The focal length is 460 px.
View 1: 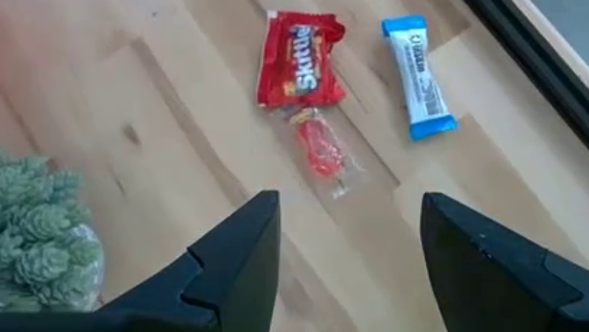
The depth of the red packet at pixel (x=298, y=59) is 13.6 inches.
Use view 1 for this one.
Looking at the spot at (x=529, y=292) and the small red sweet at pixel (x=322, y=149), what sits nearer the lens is the spot at (x=529, y=292).
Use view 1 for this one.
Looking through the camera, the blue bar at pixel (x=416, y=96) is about 13.1 inches away.
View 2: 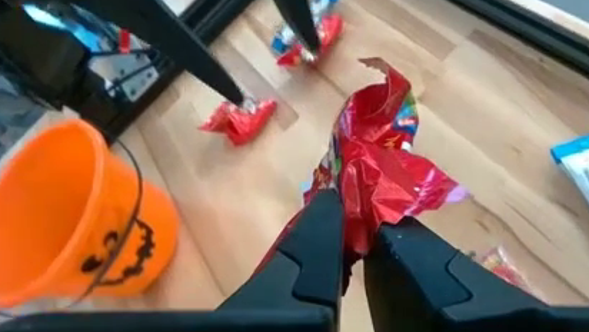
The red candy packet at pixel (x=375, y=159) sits 4.2 inches from the camera.
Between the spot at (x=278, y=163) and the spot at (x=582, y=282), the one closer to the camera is the spot at (x=582, y=282).
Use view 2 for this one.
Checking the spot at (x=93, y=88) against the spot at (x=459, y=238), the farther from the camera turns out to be the spot at (x=93, y=88).
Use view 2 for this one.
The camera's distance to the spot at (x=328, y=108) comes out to 18.4 inches.
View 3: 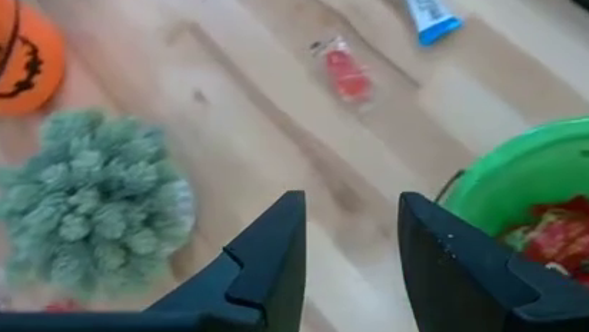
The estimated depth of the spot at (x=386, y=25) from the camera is 15.6 inches.
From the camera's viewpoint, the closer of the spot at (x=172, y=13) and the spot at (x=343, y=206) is the spot at (x=343, y=206).
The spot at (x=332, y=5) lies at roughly 16.5 inches from the camera.
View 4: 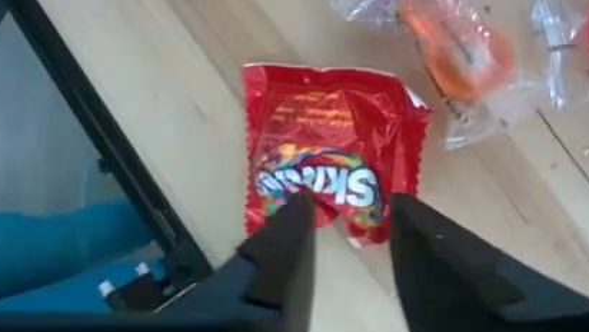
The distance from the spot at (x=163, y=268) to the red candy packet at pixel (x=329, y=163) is 4.1 inches.
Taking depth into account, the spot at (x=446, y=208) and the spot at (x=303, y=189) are 2.0 inches apart.
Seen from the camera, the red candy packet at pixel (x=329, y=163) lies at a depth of 6.3 inches.
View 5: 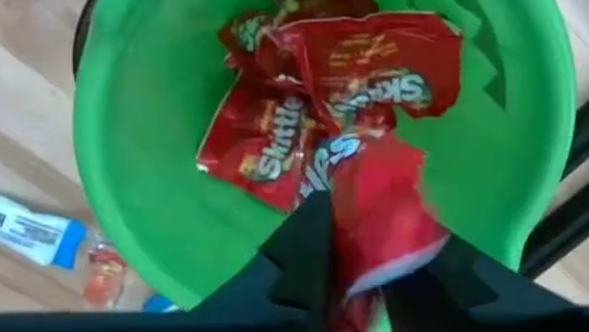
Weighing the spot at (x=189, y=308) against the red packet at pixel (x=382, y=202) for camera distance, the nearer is the red packet at pixel (x=382, y=202).
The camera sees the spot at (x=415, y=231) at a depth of 3.2 inches.
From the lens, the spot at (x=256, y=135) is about 9.3 inches away.
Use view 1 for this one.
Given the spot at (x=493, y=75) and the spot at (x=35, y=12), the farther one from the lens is the spot at (x=35, y=12).
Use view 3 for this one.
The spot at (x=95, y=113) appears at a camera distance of 14.7 inches.
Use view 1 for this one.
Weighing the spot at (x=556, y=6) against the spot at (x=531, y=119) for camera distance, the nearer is the spot at (x=531, y=119).
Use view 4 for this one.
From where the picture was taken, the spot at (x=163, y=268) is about 8.6 inches away.
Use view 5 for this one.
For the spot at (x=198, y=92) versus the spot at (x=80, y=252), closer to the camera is the spot at (x=198, y=92).
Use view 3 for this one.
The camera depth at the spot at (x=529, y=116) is 13.6 inches.
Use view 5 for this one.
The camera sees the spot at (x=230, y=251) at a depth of 8.2 inches.
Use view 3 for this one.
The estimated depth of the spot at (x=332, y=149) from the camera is 15.7 inches.
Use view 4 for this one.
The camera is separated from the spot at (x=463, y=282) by 2.7 inches.
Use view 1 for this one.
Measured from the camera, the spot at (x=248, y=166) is 14.0 inches away.
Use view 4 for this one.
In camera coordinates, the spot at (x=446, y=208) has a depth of 6.5 inches.
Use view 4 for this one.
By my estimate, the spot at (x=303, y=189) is 6.6 inches from the camera.
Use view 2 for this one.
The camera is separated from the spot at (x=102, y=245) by 15.6 inches.
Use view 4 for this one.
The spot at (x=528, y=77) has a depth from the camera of 5.6 inches.
